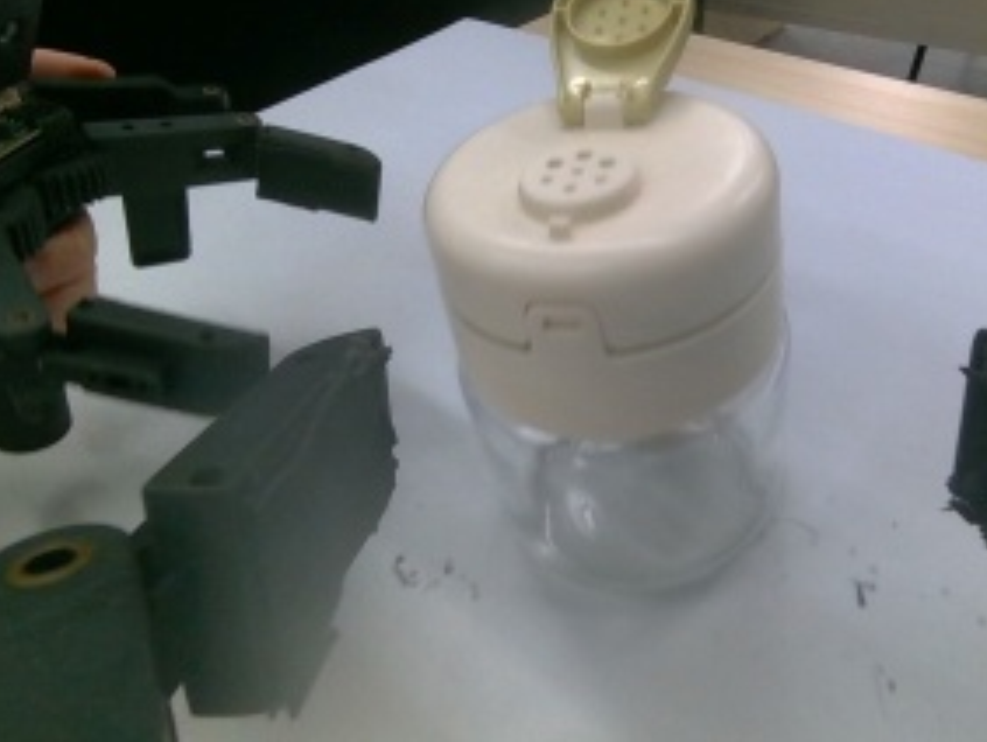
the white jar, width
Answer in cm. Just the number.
7.4

